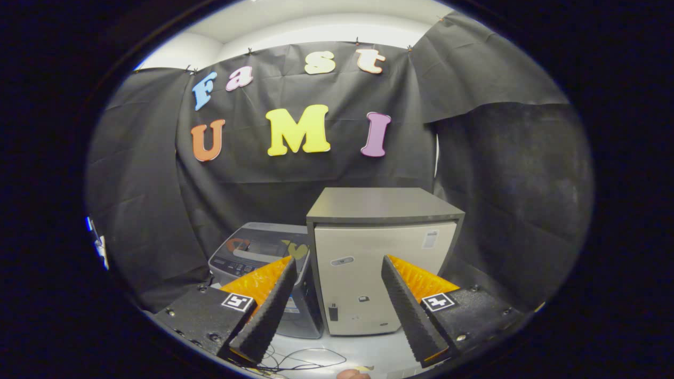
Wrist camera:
Which is the more faraway one, point (x=473, y=189) or point (x=333, y=104)? Use a full sentence.

Comparing point (x=473, y=189) with point (x=333, y=104), the object at greater depth is point (x=333, y=104).

Less than 900 millimeters from the camera: is that where point (x=364, y=234) is? (yes/no)

Yes

In this photo, does point (x=425, y=265) lie less than 210 millimeters from the point the shot was taken from? (yes/no)

No

What is the distance between the camera and point (x=377, y=261) (mm)? Use a full sentence.

Point (x=377, y=261) lies at roughly 393 millimeters from the camera.

Camera-to-point (x=474, y=203) range (mm)? Use a full sentence.

Along the camera's viewing axis, point (x=474, y=203) is 595 millimeters out.

Give me the depth of point (x=447, y=247). In mm, please. Use a full sentence.

Measured from the camera, point (x=447, y=247) is 381 millimeters away.

